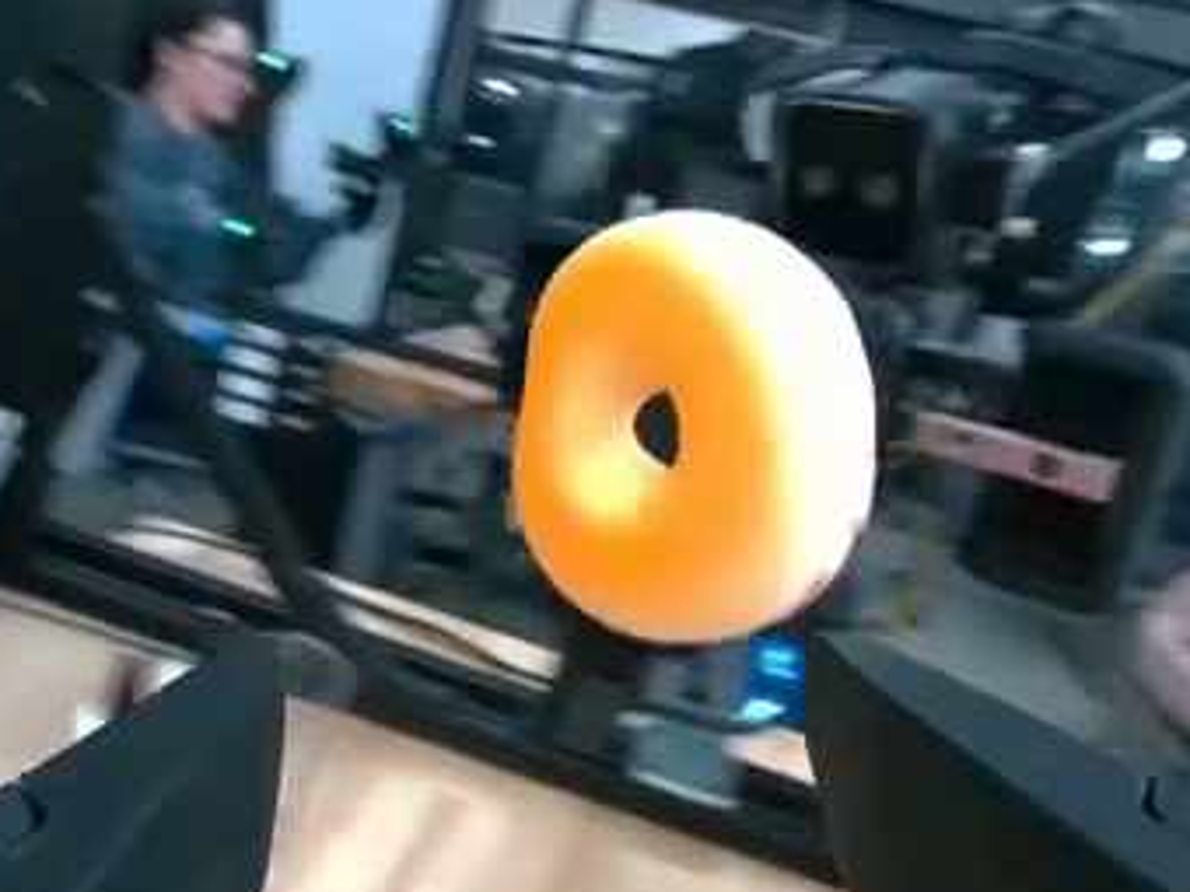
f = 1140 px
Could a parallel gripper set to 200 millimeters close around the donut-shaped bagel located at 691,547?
Yes.
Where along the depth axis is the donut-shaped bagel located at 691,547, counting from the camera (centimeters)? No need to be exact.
Approximately 20 centimeters.
